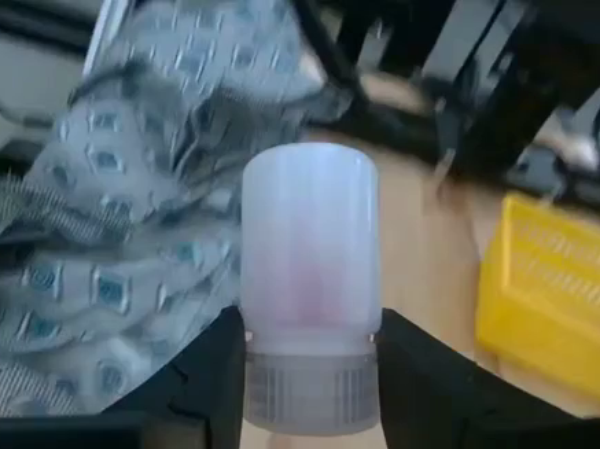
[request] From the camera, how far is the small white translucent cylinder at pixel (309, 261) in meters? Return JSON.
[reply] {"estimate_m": 0.094}
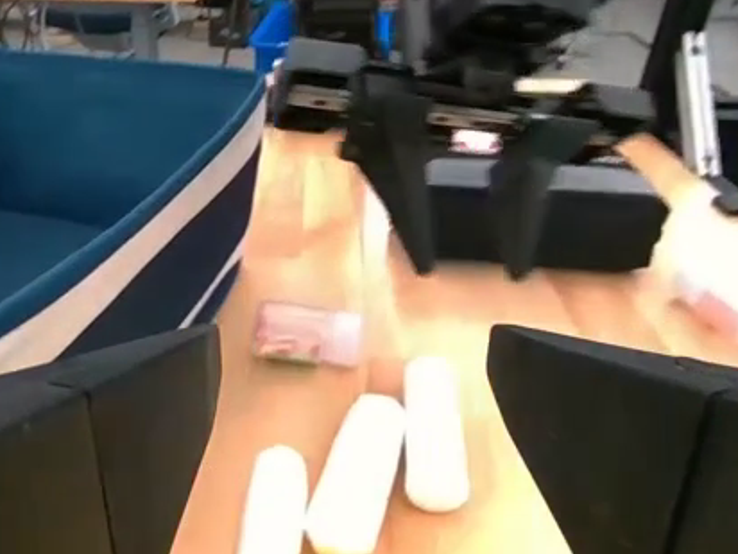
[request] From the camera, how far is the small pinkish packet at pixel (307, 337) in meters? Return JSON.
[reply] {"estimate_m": 0.336}
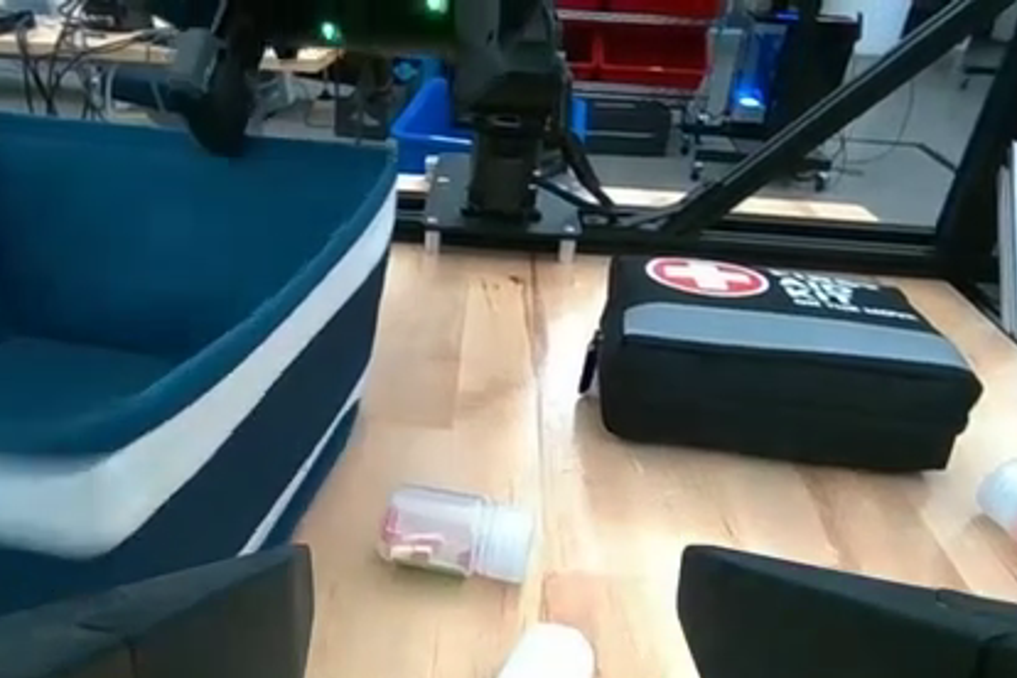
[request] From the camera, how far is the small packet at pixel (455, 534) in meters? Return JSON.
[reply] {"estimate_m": 0.328}
